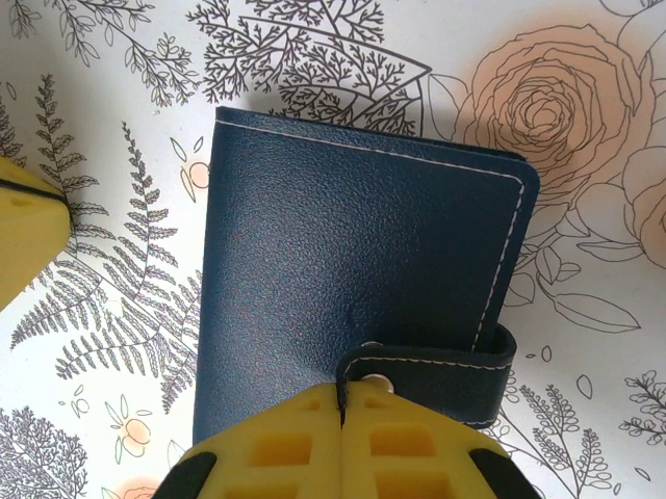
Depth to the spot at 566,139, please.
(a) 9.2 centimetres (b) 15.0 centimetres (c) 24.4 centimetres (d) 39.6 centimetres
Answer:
a
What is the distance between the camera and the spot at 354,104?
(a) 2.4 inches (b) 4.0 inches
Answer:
b
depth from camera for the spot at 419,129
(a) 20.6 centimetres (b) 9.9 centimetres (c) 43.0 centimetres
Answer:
b
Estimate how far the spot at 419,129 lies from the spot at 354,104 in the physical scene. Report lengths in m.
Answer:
0.017 metres.
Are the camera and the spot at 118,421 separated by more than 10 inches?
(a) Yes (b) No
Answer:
b
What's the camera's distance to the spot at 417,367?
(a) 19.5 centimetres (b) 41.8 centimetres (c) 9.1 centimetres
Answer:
c
